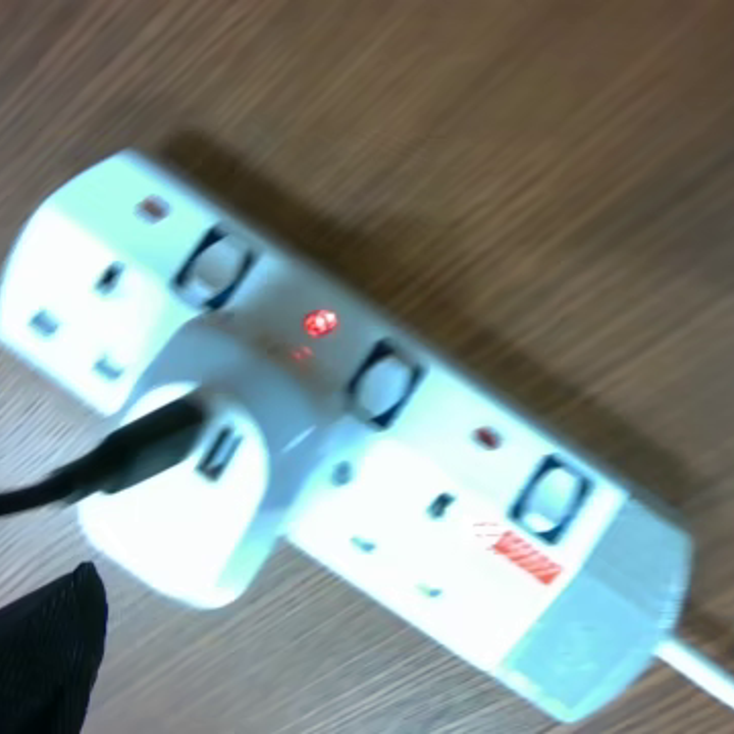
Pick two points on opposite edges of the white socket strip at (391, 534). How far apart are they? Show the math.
Real size: about 20.4 cm
Edge pixels: (7, 270), (618, 691)
Apparent size = sqrt((618 - 7)^2 + (691 - 270)^2) = 742 px
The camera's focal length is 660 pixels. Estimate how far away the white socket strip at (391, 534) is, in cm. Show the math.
Distance from the camera = focal length * real size / apparent size = 660 * 20.4 / 742 = 18.1 cm
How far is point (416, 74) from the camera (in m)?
0.178
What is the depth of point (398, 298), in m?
0.192
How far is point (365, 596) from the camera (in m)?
0.215
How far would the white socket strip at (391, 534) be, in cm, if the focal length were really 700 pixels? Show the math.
Distance from the camera = focal length * real size / apparent size = 700 * 20.4 / 742 = 19.2 cm
